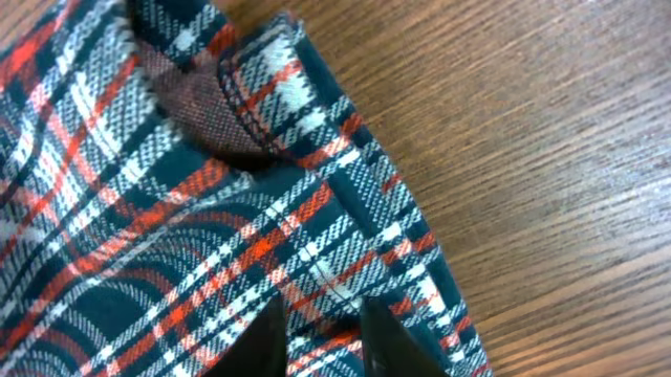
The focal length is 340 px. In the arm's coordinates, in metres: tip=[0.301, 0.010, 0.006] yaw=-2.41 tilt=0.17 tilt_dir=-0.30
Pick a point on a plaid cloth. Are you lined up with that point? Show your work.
Plaid cloth: at (157, 237)
Spot straight below the gripper: (333, 301)
Error right in the image ≈ -0.056 m
Error up in the image ≈ 0.015 m
Image right, in the arm's axes = (cos(yaw), sin(yaw)) = (cos(-2.41), sin(-2.41)) = (-0.744, -0.668)
Image up, in the arm's axes = (-sin(yaw), cos(yaw)) = (0.668, -0.744)
Move = error right * image right + error up * image up = -0.056 * (-0.744, -0.668) + 0.015 * (0.668, -0.744) = (0.052, 0.026) m
Target = tip + move = (0.301, 0.010) + (0.052, 0.026) = (0.353, 0.036) m
Length of the move = sqrt(0.052^2 + 0.026^2) = 0.058 m
Lined up (within 0.02 m)? 0.058 >= 0.02, so no
